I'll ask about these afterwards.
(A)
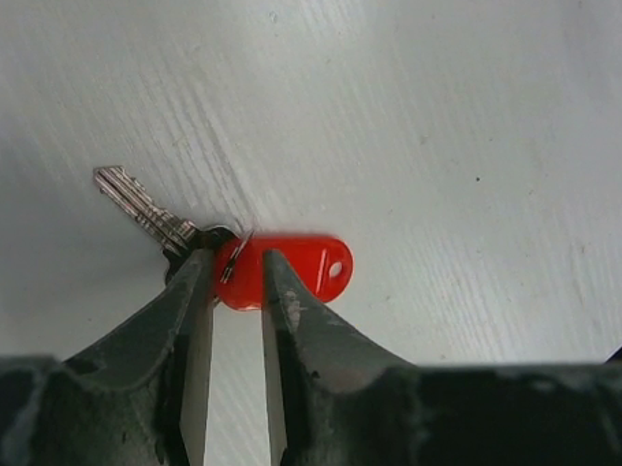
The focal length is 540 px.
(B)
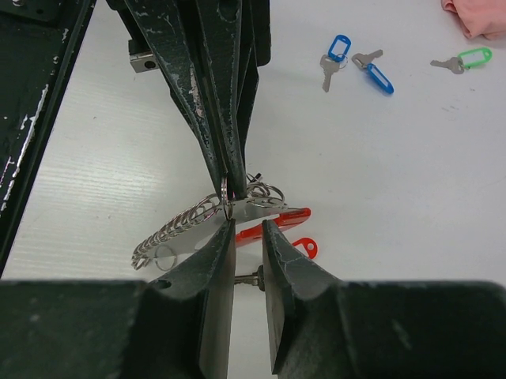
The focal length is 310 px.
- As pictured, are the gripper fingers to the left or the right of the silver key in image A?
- Right
